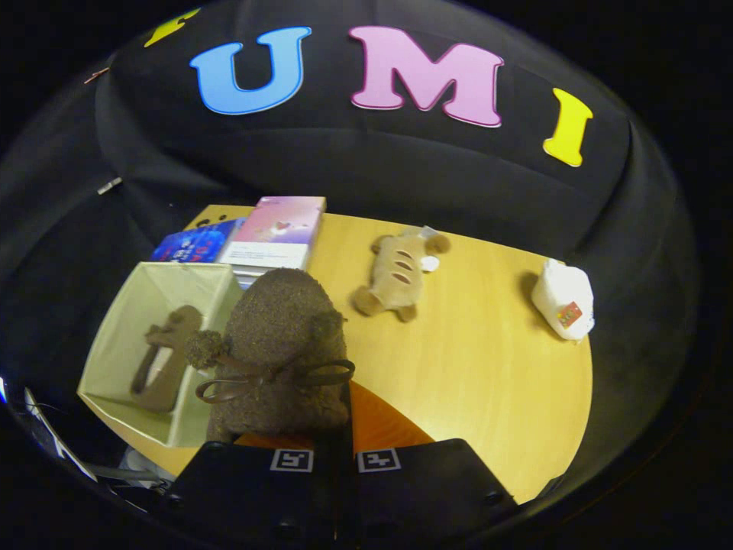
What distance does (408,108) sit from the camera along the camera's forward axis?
0.447 meters

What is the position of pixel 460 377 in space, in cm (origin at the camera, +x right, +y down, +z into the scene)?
(16.7, 19.8, 37.6)

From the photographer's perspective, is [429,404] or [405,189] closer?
[429,404]

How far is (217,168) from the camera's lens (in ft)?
2.073

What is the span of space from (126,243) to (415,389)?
1.152 meters

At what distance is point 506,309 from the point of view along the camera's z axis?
48.0 cm

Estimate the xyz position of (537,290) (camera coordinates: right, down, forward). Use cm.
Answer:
(38.1, 3.4, 45.9)

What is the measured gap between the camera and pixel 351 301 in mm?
471

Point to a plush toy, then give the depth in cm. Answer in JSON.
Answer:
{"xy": [395, 275], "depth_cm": 44.0}

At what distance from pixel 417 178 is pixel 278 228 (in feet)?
1.259

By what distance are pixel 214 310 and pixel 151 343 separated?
0.694ft

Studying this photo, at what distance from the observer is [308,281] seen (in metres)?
0.172

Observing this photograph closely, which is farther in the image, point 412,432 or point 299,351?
point 299,351

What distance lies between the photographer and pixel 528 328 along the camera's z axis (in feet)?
1.473

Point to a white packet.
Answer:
(563, 298)

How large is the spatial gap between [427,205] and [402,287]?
36.4 centimetres

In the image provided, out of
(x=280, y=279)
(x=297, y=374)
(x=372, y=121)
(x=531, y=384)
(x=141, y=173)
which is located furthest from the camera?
(x=141, y=173)

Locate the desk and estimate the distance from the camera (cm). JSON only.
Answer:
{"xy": [483, 360], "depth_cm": 40.0}

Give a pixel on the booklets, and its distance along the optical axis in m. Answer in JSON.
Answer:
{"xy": [273, 233], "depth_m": 0.465}

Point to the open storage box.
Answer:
(111, 336)

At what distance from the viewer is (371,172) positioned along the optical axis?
61.0 cm

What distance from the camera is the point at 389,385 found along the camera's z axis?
14.27 inches
